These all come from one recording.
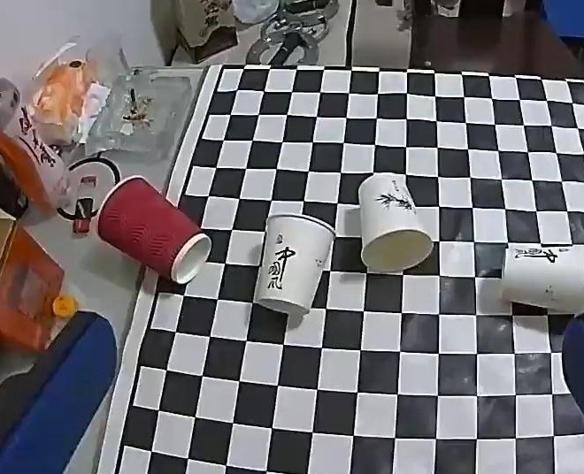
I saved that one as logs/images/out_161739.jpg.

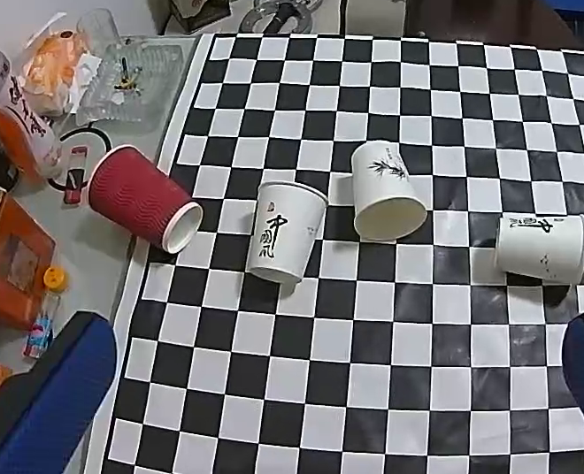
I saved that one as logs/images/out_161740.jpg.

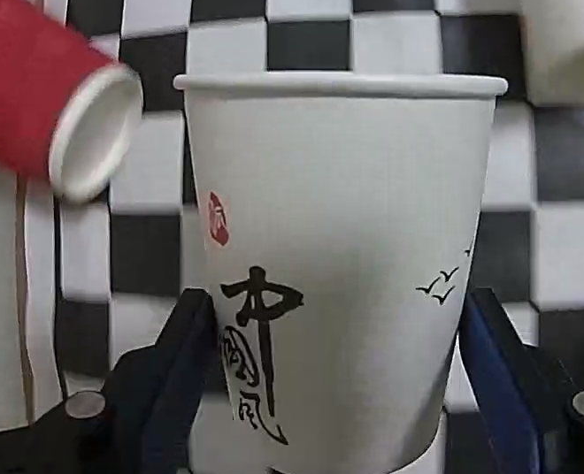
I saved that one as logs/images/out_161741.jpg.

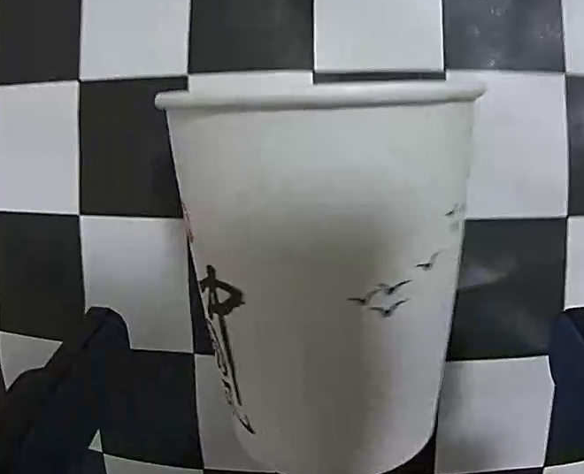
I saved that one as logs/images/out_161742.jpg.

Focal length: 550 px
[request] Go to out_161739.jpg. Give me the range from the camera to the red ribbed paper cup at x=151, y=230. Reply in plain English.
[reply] The red ribbed paper cup at x=151, y=230 sits 55 centimeters from the camera.
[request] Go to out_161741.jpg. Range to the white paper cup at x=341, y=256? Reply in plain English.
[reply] The distance between the lens and the white paper cup at x=341, y=256 is 9 centimeters.
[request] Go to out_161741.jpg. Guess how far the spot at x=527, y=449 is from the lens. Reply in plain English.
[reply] The depth of the spot at x=527, y=449 is 7 centimeters.
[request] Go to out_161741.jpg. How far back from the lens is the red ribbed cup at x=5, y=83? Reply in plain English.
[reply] The distance between the lens and the red ribbed cup at x=5, y=83 is 19 centimeters.
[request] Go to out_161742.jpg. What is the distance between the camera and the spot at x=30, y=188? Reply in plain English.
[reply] In camera coordinates, the spot at x=30, y=188 has a depth of 17 centimeters.
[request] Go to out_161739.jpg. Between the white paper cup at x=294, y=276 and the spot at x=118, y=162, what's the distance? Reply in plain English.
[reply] The distance from the white paper cup at x=294, y=276 to the spot at x=118, y=162 is 31 centimeters.
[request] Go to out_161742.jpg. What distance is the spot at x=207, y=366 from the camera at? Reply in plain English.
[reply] The depth at the spot at x=207, y=366 is 17 centimeters.
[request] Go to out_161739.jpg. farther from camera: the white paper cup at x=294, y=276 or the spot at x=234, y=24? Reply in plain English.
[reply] As for the white paper cup at x=294, y=276 and the spot at x=234, y=24, the farther away is the spot at x=234, y=24.
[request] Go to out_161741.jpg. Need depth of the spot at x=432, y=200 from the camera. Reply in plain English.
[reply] The spot at x=432, y=200 sits 9 centimeters from the camera.
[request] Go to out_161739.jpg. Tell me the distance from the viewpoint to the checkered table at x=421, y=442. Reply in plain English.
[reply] Seen from the camera, the checkered table at x=421, y=442 lies at a depth of 47 centimeters.
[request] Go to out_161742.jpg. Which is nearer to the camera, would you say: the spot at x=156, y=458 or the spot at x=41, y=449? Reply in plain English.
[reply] Of the spot at x=156, y=458 and the spot at x=41, y=449, the camera is closer to the spot at x=41, y=449.
